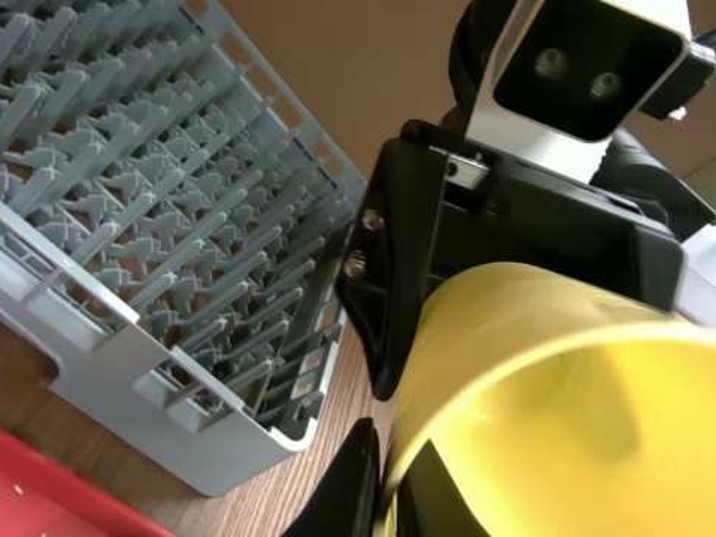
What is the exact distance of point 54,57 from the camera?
0.480 metres

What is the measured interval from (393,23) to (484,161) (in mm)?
572

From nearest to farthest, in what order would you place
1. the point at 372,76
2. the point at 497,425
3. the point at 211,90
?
the point at 497,425 < the point at 211,90 < the point at 372,76

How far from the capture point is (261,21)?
0.674m

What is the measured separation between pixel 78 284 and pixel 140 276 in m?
0.120

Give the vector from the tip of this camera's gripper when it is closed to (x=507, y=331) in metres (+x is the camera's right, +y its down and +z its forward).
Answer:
(0.019, -0.024, -0.017)

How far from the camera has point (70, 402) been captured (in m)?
0.364

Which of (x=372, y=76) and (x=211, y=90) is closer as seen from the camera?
(x=211, y=90)

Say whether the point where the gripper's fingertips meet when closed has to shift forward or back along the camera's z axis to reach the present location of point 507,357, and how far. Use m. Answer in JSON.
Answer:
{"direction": "back", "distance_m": 0.026}

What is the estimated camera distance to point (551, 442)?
0.126 meters

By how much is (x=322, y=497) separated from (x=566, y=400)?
87mm

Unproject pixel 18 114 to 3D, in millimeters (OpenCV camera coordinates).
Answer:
(-258, -118, 386)

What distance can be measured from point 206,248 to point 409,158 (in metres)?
0.408

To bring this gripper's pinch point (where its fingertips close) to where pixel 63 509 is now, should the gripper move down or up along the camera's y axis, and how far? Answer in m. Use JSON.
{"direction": "down", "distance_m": 0.123}

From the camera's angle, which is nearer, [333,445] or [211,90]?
[333,445]

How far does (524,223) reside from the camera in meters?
0.168

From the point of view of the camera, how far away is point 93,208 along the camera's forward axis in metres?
0.439

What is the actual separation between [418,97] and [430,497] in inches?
28.22

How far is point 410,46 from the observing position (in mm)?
677

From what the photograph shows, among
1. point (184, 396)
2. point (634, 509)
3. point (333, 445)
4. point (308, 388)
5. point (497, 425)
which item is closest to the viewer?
point (634, 509)

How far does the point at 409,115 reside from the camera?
2.402ft

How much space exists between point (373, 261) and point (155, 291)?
306 mm

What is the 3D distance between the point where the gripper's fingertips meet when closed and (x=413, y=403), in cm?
1.8

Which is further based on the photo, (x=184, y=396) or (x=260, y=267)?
(x=260, y=267)

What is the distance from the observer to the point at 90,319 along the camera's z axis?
13.22 inches

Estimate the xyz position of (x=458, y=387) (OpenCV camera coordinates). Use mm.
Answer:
(15, 18, 72)

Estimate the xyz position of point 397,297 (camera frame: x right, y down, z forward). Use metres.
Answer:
(0.011, 0.008, 0.126)
